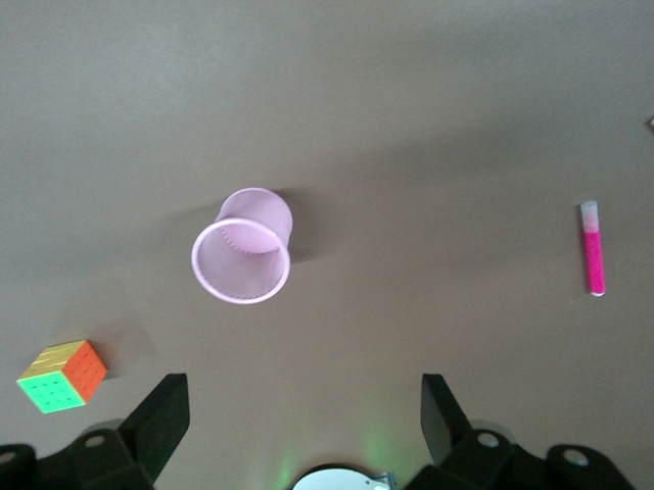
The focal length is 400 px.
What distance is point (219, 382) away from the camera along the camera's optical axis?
1.855ft

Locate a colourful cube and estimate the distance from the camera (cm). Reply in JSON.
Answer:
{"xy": [62, 376], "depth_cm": 47.8}

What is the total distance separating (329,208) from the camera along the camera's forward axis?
1.473ft

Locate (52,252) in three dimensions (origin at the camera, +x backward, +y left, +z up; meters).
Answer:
(-0.466, 0.329, -0.004)

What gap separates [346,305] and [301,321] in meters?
0.063

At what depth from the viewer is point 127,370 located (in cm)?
55.2

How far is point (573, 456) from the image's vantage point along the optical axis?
95 mm

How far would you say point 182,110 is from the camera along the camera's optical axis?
0.398m

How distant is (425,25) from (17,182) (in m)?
0.454

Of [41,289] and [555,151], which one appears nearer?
[555,151]

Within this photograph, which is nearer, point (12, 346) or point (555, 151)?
point (555, 151)

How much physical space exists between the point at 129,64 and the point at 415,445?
0.651 metres

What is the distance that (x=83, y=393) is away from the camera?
0.499m

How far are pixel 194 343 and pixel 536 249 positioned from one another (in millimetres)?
456

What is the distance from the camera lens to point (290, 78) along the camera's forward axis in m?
0.386

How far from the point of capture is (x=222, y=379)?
562mm

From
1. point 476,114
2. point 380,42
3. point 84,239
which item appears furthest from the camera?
point 84,239

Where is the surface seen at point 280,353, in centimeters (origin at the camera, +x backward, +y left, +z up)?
(-54.4, 6.8, -14.4)
